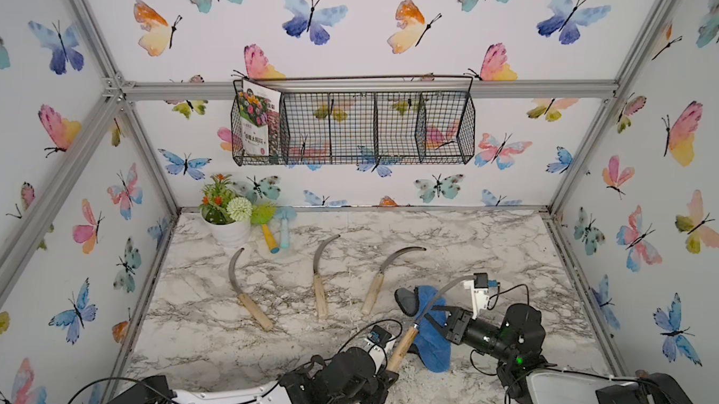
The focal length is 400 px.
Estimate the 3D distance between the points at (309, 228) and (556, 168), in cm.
74.0
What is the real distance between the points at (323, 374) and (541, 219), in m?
0.896
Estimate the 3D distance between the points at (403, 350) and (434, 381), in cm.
16.3
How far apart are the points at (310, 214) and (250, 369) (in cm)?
50.9
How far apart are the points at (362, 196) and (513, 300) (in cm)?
52.3
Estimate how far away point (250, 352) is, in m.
0.942
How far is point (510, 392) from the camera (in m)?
0.688
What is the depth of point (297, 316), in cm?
100.7
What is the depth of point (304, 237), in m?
1.168
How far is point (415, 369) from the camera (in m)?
0.914
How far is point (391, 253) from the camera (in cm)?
112.6
